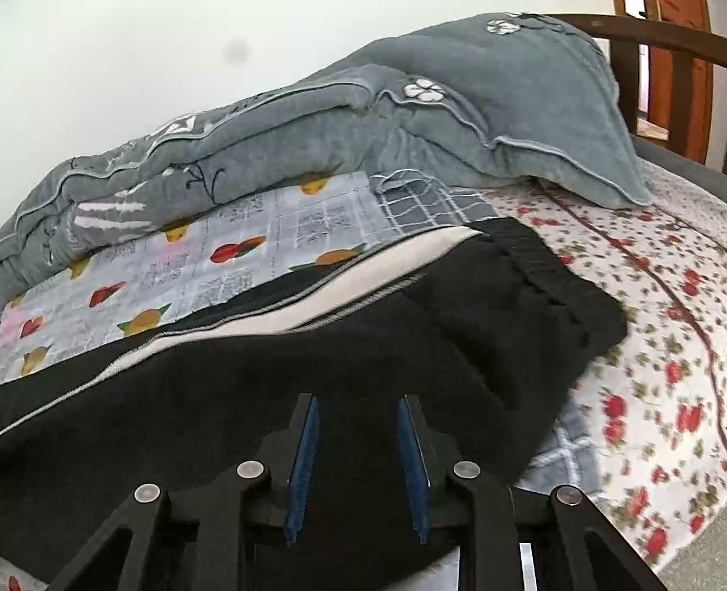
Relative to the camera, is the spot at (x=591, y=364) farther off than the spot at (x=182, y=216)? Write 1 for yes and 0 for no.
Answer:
0
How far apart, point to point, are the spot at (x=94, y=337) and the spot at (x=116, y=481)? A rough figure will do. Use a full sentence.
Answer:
The real-world distance between the spot at (x=94, y=337) and the spot at (x=116, y=481) is approximately 12 inches.
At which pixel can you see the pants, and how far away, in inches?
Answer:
(x=296, y=373), 7 inches
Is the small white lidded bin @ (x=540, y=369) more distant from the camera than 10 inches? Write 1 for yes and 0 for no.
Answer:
No small white lidded bin in view, so I can't say.
